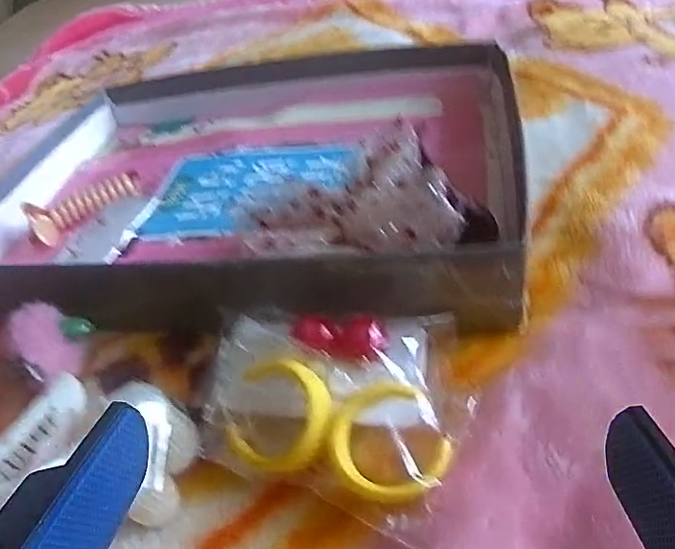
1. Estimate the distance between the camera and the spot at x=578, y=126. Reply in plain English.
The spot at x=578, y=126 sits about 32.1 centimetres away.
2. Say the depth of the spot at x=149, y=491. Reply in plain English.
16.9 centimetres.
3. Distance of the spot at x=133, y=274 from the lens? Reply in plain English.
About 22.4 centimetres from the camera.
4. For this photo, is the spot at x=664, y=154 or the spot at x=54, y=341 closer to the camera? Reply in plain English.
The spot at x=54, y=341 is closest.
5. How much farther than the spot at x=482, y=492 is the spot at x=585, y=224 from the camera? Reply in plain English.
Looks like 8.3 centimetres.
6. In the actual world, the spot at x=578, y=126 is how far from the spot at x=54, y=341? Reply in plain English.
That's roughly 29.9 centimetres.
7. How far do you reckon the spot at x=664, y=154 is from the spot at x=133, y=274? Reply in plain English.
About 27.1 centimetres apart.
